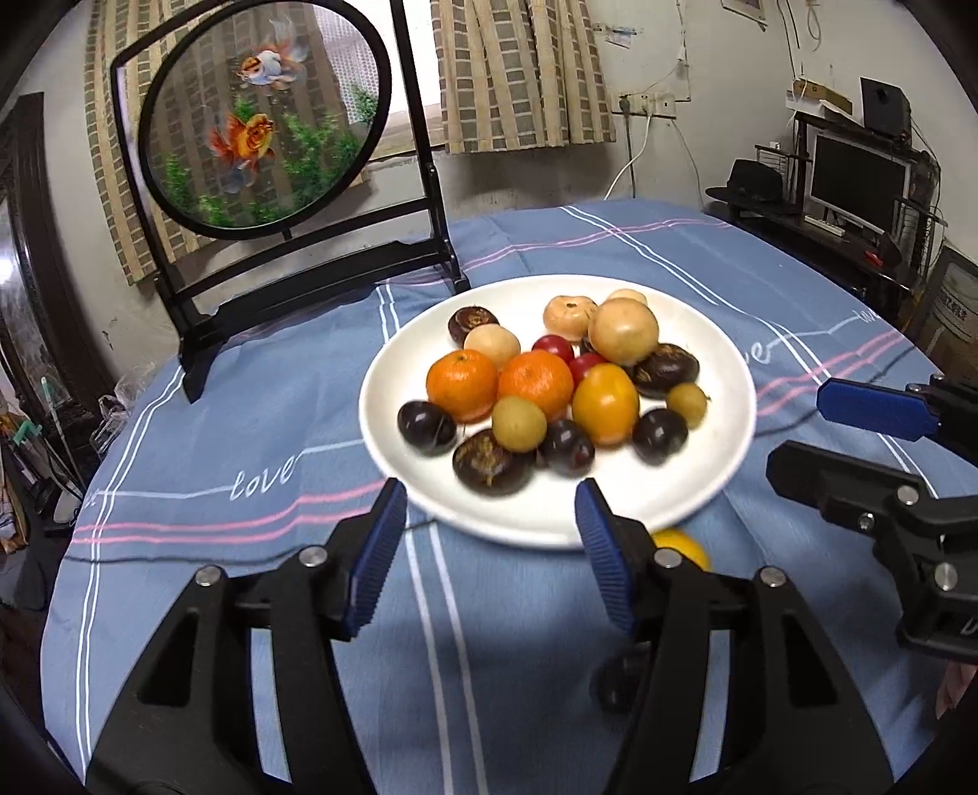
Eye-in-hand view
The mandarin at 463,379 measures 4.3 cm across.
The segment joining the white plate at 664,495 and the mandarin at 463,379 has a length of 13.0 cm.
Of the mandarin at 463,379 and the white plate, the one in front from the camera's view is the white plate.
